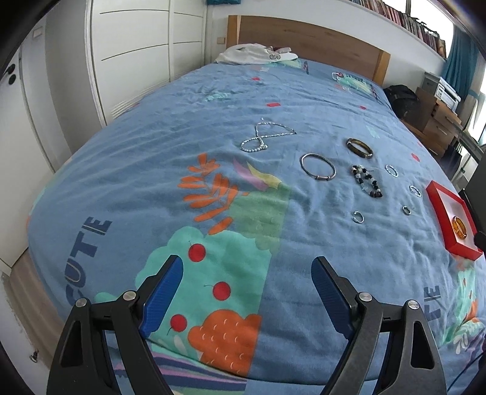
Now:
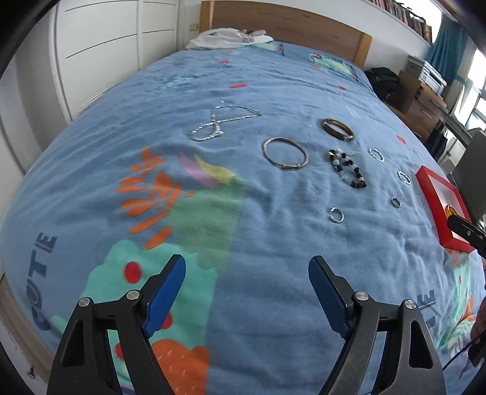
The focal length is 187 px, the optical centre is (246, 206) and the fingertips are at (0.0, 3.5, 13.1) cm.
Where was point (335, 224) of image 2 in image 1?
[357, 223]
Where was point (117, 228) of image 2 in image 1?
[180, 217]
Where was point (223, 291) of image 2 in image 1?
[275, 268]
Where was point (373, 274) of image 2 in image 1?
[386, 264]
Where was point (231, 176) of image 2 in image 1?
[278, 182]
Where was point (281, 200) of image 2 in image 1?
[316, 203]
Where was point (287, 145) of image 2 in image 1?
[319, 160]
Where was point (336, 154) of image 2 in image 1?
[358, 169]
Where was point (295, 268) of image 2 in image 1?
[328, 253]
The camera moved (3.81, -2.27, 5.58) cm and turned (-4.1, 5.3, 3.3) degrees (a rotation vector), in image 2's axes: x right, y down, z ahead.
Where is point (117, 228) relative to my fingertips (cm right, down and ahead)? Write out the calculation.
In image 1: (180, 217)
Lens distortion: too large to triangulate
Estimated depth ≈ 17.7 cm
Right of the camera ≈ -14.9 cm
Down from the camera ≈ 2.5 cm
Offset = (right, down, depth) − fingertips = (-14.9, 2.5, 17.7) − (0.0, 3.5, 13.1) = (-14.9, -1.0, 4.6) cm
Between the fingers? no
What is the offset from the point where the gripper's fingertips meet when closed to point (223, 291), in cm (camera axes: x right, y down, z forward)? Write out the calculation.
In image 1: (275, 268)
Lens distortion: too large to triangulate
Estimated depth ≈ 15.5 cm
Right of the camera ≈ -2.1 cm
Down from the camera ≈ 7.6 cm
Offset = (right, down, depth) − fingertips = (-2.1, 7.6, 15.5) − (0.0, 3.5, 13.1) = (-2.1, 4.1, 2.4) cm
Between the fingers? no
